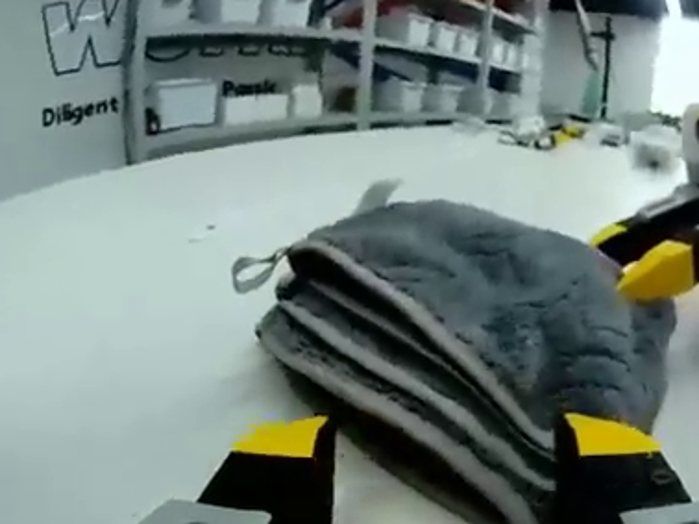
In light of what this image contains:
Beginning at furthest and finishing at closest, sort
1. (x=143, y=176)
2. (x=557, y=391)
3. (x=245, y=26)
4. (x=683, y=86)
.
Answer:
(x=683, y=86) > (x=245, y=26) > (x=143, y=176) > (x=557, y=391)

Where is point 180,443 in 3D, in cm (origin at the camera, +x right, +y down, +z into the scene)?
(-8.7, 8.6, 16.5)

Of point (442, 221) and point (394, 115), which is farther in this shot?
point (394, 115)

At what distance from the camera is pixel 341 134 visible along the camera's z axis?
115.5cm

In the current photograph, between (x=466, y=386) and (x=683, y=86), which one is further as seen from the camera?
(x=683, y=86)

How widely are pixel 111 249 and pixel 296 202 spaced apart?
244 mm

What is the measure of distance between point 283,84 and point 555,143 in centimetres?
242.7

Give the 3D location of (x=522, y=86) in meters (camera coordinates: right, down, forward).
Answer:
(2.201, -2.358, 4.464)

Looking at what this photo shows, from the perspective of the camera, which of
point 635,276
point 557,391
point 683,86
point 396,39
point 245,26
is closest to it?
point 557,391

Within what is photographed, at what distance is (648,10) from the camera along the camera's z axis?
3640 mm

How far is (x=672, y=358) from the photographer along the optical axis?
188 mm

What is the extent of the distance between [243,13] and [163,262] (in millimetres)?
2031

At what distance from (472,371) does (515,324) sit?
3.0cm

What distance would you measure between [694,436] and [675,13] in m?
6.231

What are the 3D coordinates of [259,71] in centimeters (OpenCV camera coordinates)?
(-74.2, -140.5, 268.2)

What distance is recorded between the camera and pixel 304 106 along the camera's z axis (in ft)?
8.586

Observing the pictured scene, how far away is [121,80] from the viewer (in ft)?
6.652

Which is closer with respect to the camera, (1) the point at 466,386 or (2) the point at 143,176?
(1) the point at 466,386

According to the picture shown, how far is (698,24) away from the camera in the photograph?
10.304ft

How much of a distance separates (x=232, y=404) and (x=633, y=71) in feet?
21.428

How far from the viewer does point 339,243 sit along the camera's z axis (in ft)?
0.655

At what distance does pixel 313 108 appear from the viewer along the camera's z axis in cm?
267.7

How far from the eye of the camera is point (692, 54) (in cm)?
339.2
